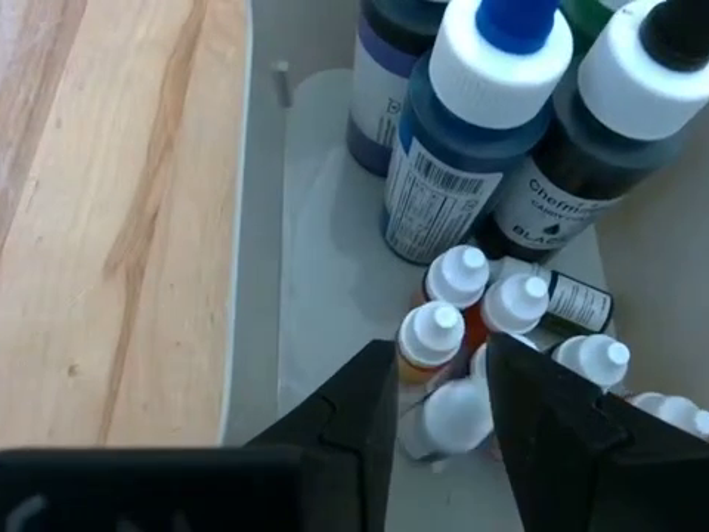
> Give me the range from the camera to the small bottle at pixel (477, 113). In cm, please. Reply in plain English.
The small bottle at pixel (477, 113) sits about 10.6 centimeters away.
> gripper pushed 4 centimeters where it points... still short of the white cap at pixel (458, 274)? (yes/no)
No.
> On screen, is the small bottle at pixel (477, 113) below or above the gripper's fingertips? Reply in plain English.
In the shot, the small bottle at pixel (477, 113) is above the gripper's fingertips.
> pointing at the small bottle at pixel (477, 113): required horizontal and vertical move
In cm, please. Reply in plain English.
Go 0.7 centimeters to the right and 5.1 centimeters up.
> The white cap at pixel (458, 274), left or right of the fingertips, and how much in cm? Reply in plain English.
Something like 0.6 centimeters to the right.
